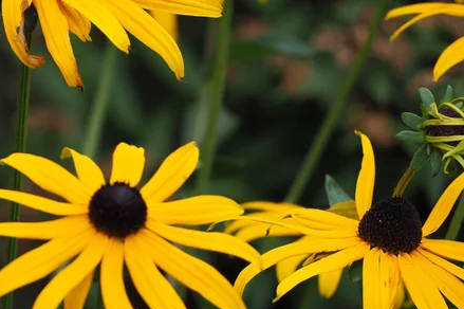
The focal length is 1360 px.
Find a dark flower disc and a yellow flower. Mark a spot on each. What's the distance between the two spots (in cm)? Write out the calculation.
Dark flower disc: at (391, 225), depth ≈ 35.6 cm
Yellow flower: at (114, 242), depth ≈ 35.0 cm
Gap across the image ≈ 7.2 cm
Depth gap = 35.6 - 35.0 = 0.6 cm
Distance = √(gap across the image² + depth gap²) = √(7.2² + 0.6²) = 7.2 cm
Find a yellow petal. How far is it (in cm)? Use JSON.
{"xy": [24, 230], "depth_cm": 34.3}
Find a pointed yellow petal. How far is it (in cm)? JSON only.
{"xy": [117, 307], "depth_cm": 33.3}
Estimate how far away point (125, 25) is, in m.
0.364
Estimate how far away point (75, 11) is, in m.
0.369
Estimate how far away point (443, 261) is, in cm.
35.8
